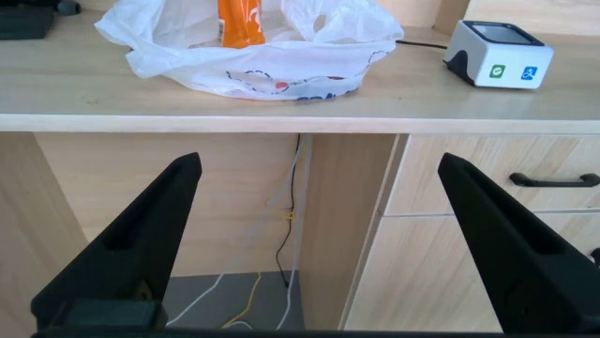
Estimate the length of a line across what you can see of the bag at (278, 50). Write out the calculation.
Actual size ≈ 30.7 cm
Opposite edges: (130, 50), (393, 50)
Size in the image = 393 - 130 = 263 px
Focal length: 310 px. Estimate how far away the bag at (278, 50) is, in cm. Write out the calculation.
Distance = focal length × actual size / size in the image = 310 × 30.7 / 263 = 36.2 cm
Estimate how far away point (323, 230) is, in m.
0.757
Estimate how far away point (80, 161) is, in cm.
87.0
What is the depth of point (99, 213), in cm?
100.0
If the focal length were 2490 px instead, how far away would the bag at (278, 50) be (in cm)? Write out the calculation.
Distance = focal length × actual size / size in the image = 2490 × 30.7 / 263 = 290.7 cm
